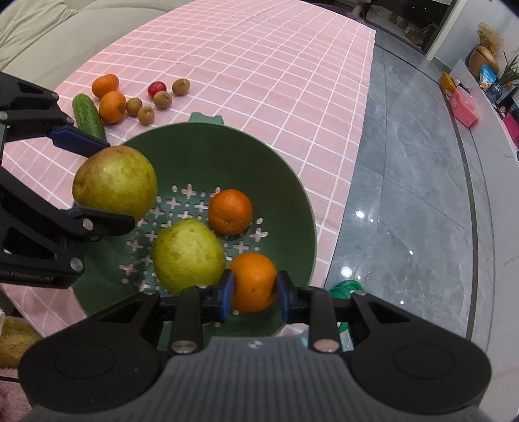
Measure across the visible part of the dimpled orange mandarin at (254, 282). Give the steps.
True size ≈ 3.8 cm
Edge pixels: (252, 252), (257, 312)
Apparent size = √((257 - 252)² + (312 - 252)²) = 60 px
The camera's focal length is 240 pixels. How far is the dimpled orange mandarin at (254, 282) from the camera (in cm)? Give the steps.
Depth = focal length · true size / apparent size = 240 · 3.8 / 60 = 15.2 cm
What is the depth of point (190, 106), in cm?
31.7
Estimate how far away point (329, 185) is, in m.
0.290
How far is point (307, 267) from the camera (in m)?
0.167
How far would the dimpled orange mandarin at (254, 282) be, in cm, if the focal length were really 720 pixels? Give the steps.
Depth = focal length · true size / apparent size = 720 · 3.8 / 60 = 45.6 cm
